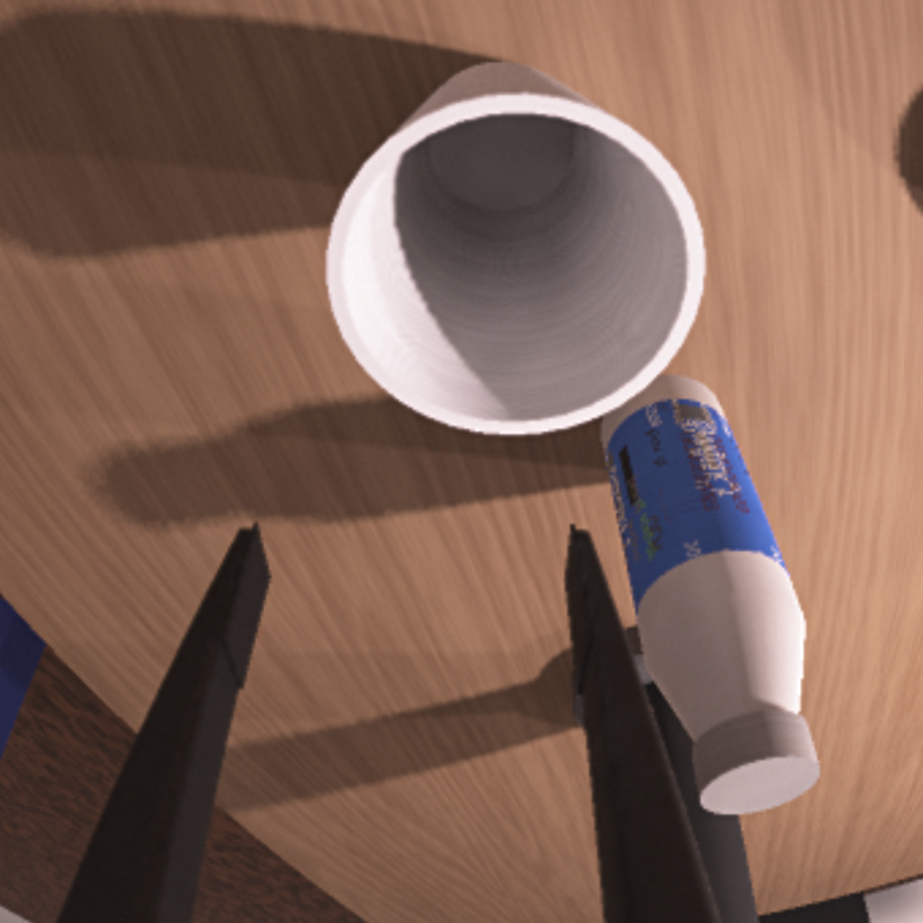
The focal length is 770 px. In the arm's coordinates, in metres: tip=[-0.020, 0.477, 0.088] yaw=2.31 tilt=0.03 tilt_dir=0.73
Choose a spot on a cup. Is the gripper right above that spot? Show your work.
Cup: at (514, 256)
Spot straight below the gripper: (441, 249)
Offset right in the picture ≈ 0.020 m
Offset up in the picture ≈ 0.012 m
Picture right, in the arm's axes = (cos(yaw), sin(yaw)) = (cos(2.31), sin(2.31)) = (-0.674, 0.739)
Picture up, in the arm's axes = (-sin(yaw), cos(yaw)) = (-0.739, -0.674)
Move = offset right × picture right + offset up × picture up = 0.020 × (-0.674, 0.739) + 0.012 × (-0.739, -0.674) = (-0.022, 0.007) m
Target = tip + move = (-0.020, 0.477) + (-0.022, 0.007) = (-0.042, 0.484) m
Length of the move = √((-0.022)² + 0.007²) = 0.023 m
Lined up (within 0.02 m)? 0.023 ≥ 0.02, so no
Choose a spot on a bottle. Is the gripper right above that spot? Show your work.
Bottle: at (709, 595)
Spot straight below the gripper: (441, 249)
Offset right in the picture ≈ 0.069 m
Offset up in the picture ≈ -0.047 m
Picture right, in the arm's axes = (cos(yaw), sin(yaw)) = (cos(2.31), sin(2.31)) = (-0.674, 0.739)
Picture up, in the arm's axes = (-sin(yaw), cos(yaw)) = (-0.739, -0.674)
Move = offset right × picture right + offset up × picture up = 0.069 × (-0.674, 0.739) + (-0.047) × (-0.739, -0.674) = (-0.012, 0.083) m
Target = tip + move = (-0.020, 0.477) + (-0.012, 0.083) = (-0.032, 0.560) m
Length of the move = √((-0.012)² + 0.083²) = 0.084 m
Lined up (within 0.02 m)? 0.084 ≥ 0.02, so no
